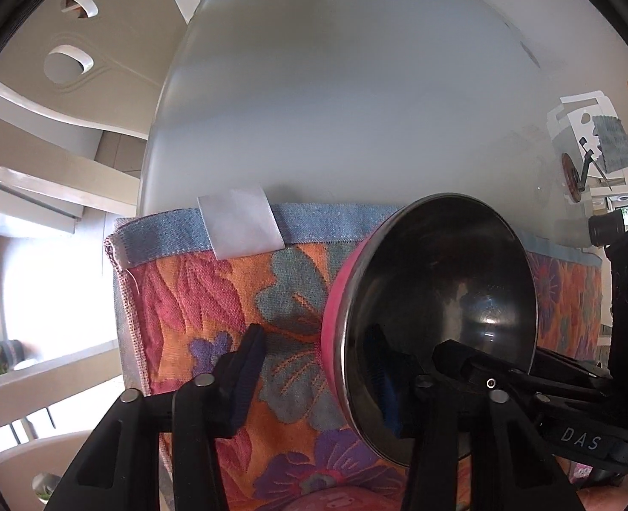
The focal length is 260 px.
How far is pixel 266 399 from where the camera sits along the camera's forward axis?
11.9 centimetres

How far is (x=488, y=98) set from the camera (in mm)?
214

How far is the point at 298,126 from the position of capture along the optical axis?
148 mm

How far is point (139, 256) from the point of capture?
0.109 m

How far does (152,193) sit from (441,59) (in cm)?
29.9

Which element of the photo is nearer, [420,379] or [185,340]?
[420,379]

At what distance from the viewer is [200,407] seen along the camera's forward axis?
63 millimetres

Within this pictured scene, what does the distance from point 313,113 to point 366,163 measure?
0.048 m

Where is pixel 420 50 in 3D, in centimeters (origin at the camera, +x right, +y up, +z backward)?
(11.0, 21.2, -19.2)

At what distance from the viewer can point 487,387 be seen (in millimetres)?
85

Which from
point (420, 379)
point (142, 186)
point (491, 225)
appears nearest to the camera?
point (420, 379)

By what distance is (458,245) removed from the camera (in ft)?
0.374

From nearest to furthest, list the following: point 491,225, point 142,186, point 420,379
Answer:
point 420,379, point 491,225, point 142,186

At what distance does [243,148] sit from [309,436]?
169 mm

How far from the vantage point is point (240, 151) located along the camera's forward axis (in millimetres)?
138

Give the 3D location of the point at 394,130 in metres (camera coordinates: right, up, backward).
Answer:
(0.058, 0.090, -0.167)

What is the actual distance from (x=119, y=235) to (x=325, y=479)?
18.7 cm

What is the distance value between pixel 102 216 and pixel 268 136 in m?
0.937

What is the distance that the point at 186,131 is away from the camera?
131 mm

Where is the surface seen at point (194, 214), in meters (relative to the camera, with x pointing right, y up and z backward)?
(-0.060, 0.021, -0.120)

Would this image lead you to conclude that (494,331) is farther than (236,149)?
No

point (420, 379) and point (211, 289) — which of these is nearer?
point (420, 379)

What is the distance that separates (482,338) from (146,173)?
0.211m
